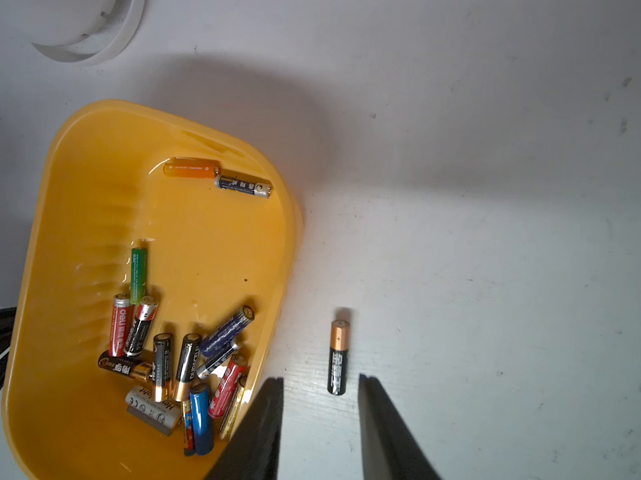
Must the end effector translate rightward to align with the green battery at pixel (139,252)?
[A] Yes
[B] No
[B] No
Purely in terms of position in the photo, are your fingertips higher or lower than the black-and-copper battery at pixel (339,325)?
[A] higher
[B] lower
[B] lower
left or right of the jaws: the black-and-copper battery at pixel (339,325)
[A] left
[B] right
[B] right
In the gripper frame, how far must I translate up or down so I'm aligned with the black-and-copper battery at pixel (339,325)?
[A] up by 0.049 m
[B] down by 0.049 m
[B] down by 0.049 m
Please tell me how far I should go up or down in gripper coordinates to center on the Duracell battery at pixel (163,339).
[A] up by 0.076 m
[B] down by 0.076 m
[B] down by 0.076 m
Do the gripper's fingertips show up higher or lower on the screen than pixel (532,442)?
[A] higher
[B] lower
[A] higher
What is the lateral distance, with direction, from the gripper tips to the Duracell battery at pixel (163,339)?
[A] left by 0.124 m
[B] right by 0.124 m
[A] left by 0.124 m
